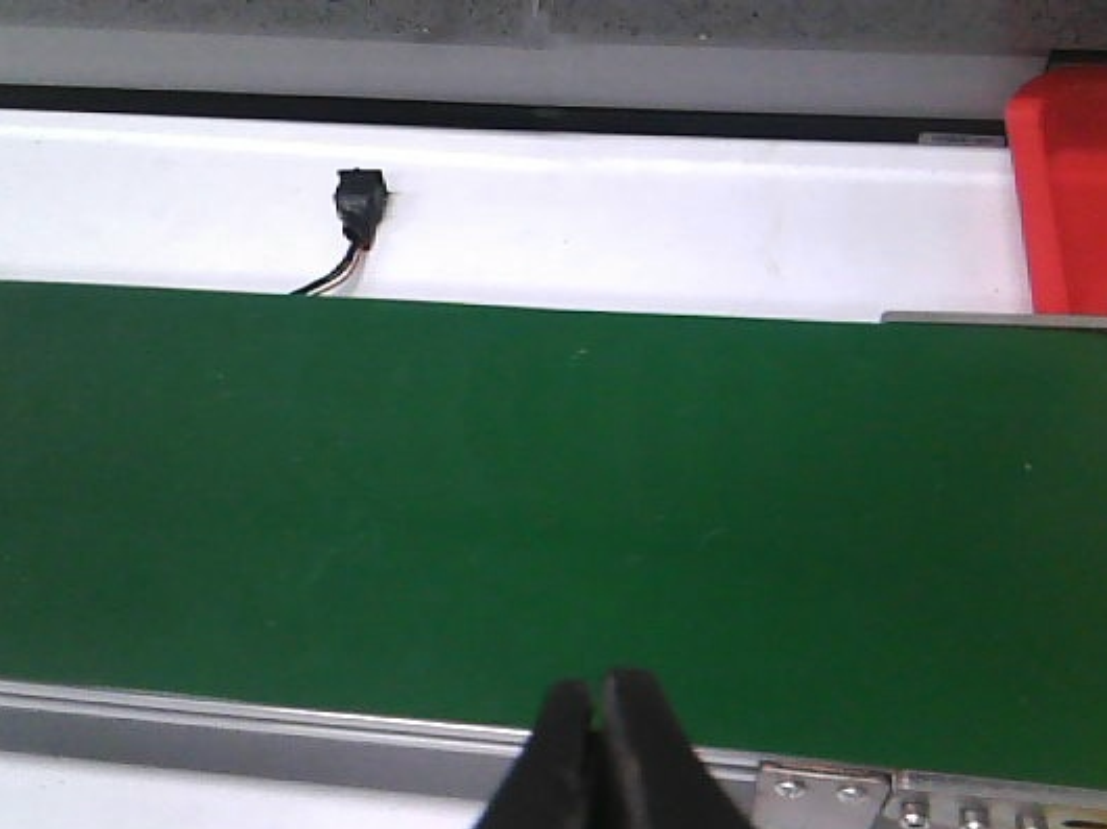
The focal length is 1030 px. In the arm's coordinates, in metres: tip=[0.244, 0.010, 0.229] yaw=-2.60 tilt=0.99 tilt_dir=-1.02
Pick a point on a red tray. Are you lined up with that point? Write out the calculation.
Red tray: at (1101, 134)
Going straight down, the gripper lands: below the picture
Offset right in the picture ~ 0.219 m
Offset up in the picture ~ 0.348 m
Picture right, in the arm's axes = (cos(yaw), sin(yaw)) = (cos(-2.60), sin(-2.60)) = (-0.857, -0.516)
Picture up, in the arm's axes = (-sin(yaw), cos(yaw)) = (0.516, -0.857)
Move = offset right * picture right + offset up * picture up = 0.219 * (-0.857, -0.516) + 0.348 * (0.516, -0.857) = (-0.008, -0.411) m
New position = tip + move = (0.244, 0.010) + (-0.008, -0.411) = (0.236, -0.401) m
Length of the move = sqrt((-0.008)**2 + (-0.411)**2) = 0.411 m
Lined up (within 0.02 m)? 0.411 >= 0.02, so no
